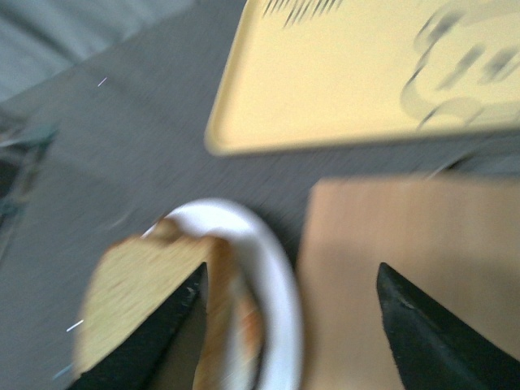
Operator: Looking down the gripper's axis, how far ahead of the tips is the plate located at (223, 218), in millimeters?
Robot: 135
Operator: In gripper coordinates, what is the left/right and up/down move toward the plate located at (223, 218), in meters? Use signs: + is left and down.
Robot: [0.04, 0.07]
